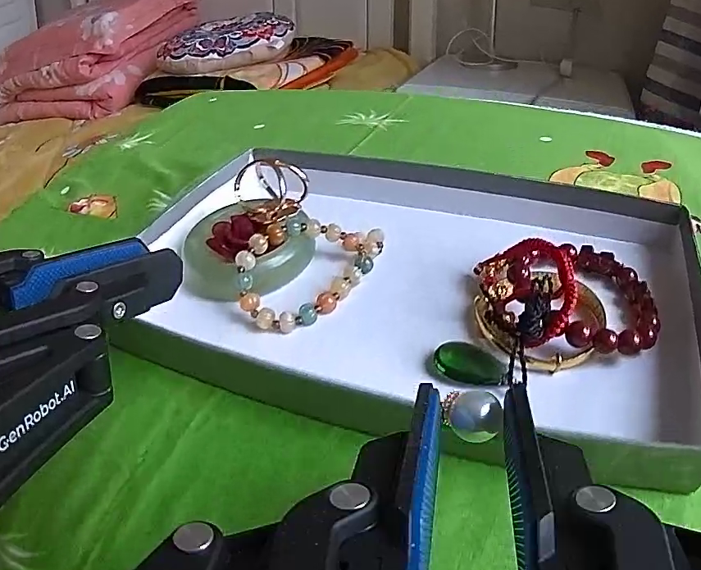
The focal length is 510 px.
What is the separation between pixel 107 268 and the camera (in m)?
0.154

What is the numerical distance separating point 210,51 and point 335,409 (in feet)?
3.765

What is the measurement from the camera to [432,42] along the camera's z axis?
1.306 metres

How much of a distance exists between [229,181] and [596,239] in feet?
0.795

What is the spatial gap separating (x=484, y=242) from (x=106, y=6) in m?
1.550

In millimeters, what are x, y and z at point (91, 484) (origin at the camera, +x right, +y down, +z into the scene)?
(-116, 83, 186)

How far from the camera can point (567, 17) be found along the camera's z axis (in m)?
1.133

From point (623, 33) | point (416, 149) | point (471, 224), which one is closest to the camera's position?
point (471, 224)

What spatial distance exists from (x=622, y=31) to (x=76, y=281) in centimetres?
140.9

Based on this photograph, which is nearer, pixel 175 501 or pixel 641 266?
pixel 175 501

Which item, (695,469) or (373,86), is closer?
(695,469)

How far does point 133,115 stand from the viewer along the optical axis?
1.199m

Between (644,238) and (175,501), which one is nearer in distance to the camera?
(175,501)

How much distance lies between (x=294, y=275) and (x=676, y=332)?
19.7 cm

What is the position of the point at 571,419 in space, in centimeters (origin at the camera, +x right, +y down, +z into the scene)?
(8.6, 5.5, 18.3)

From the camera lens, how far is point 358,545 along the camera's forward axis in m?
0.069

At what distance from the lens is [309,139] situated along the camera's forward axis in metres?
0.443

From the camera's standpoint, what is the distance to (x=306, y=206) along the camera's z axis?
33.5cm

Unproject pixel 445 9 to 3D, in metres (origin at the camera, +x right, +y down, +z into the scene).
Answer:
(0.231, -0.771, 1.251)

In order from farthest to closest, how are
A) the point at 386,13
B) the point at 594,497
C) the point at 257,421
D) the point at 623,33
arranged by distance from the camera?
the point at 386,13 → the point at 623,33 → the point at 257,421 → the point at 594,497

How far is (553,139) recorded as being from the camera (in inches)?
15.95

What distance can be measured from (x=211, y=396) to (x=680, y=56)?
42.68 inches

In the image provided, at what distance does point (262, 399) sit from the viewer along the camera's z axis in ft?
0.693
